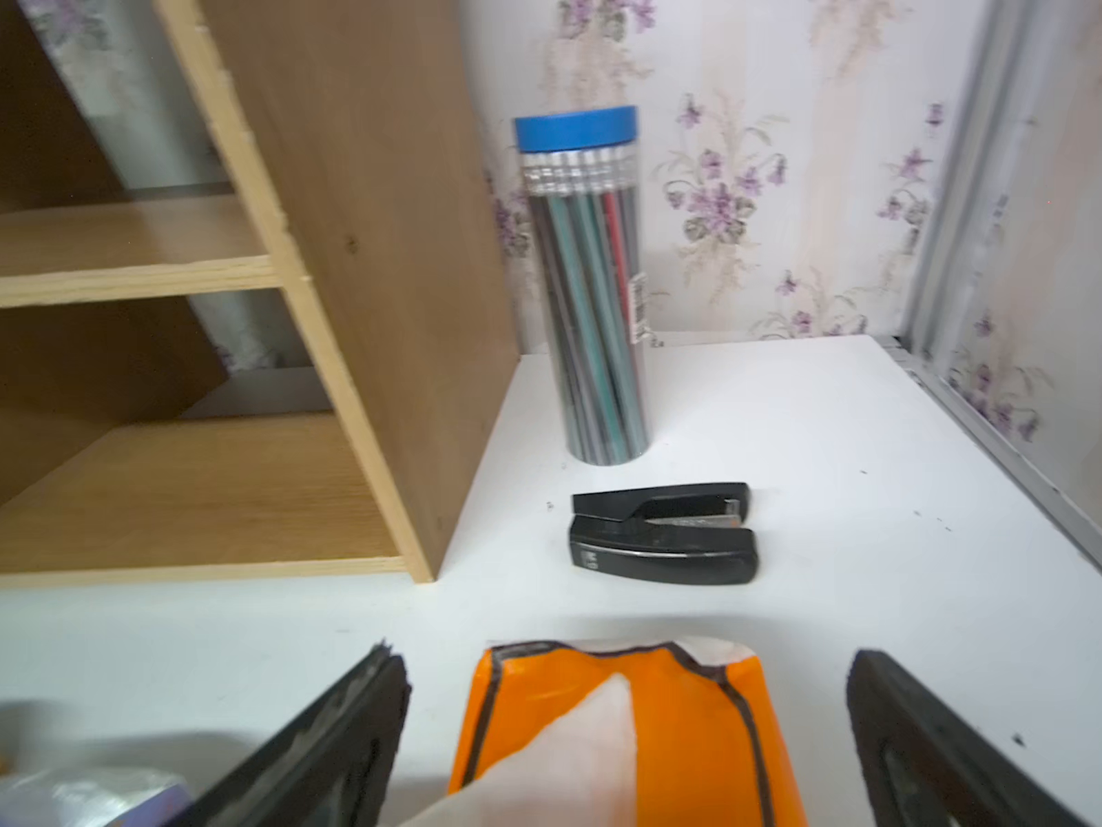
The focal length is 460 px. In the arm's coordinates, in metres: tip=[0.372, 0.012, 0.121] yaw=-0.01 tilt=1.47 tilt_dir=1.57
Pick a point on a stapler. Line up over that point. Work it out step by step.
Stapler: pixel (660, 533)
Where the gripper would land: (628, 770)
Gap right in the picture ~ 0.016 m
Gap up in the picture ~ 0.125 m
Picture right, in the arm's axes = (cos(yaw), sin(yaw)) = (cos(-0.01), sin(-0.01)) = (1.000, -0.010)
Picture up, in the arm's axes = (-sin(yaw), cos(yaw)) = (0.010, 1.000)
Move = gap right * picture right + gap up * picture up = 0.016 * (1.000, -0.010) + 0.125 * (0.010, 1.000) = (0.017, 0.125) m
Target = tip + move = (0.372, 0.012) + (0.017, 0.125) = (0.389, 0.137) m
Distance to move = sqrt(0.017**2 + 0.125**2) = 0.126 m
Lined up to begin with (within 0.02 m)? 0.126 >= 0.02, so no
